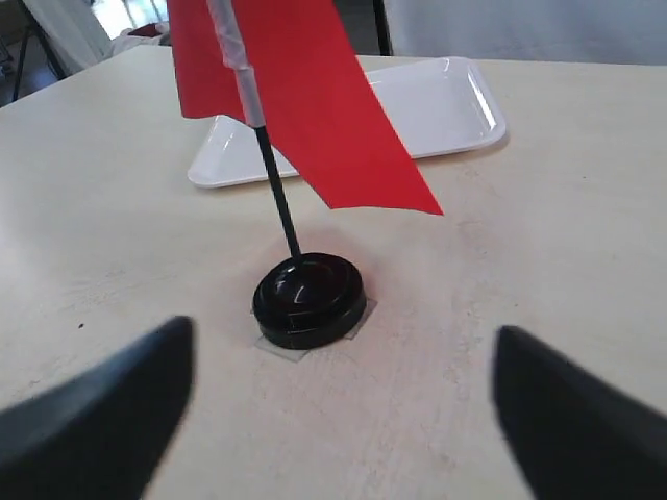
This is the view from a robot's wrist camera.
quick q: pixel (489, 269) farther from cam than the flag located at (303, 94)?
Yes

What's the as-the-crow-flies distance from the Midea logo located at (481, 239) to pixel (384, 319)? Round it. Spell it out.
Not in frame

